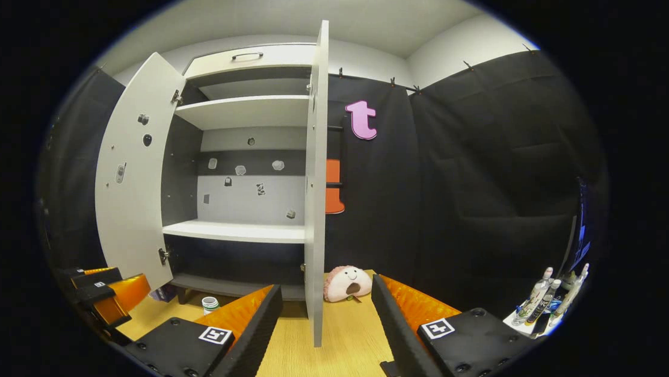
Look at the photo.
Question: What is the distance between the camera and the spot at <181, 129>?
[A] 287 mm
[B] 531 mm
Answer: B

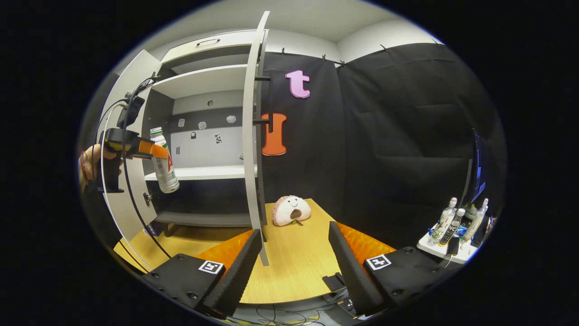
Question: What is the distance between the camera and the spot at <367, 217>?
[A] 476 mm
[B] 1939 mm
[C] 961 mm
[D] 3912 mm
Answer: C

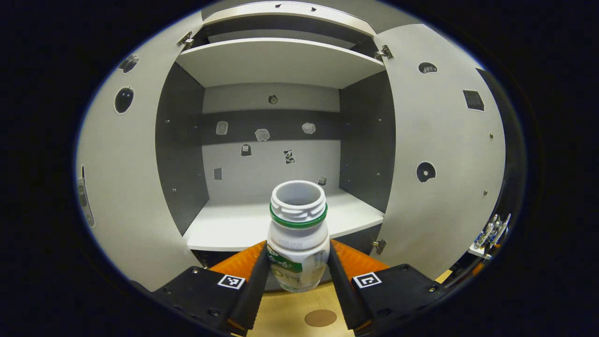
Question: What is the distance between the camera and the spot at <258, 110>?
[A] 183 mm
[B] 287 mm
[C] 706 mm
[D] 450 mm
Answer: D

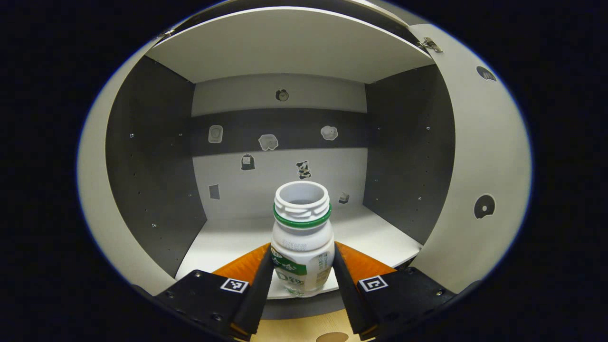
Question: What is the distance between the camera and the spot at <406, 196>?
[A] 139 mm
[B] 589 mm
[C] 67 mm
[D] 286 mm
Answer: D

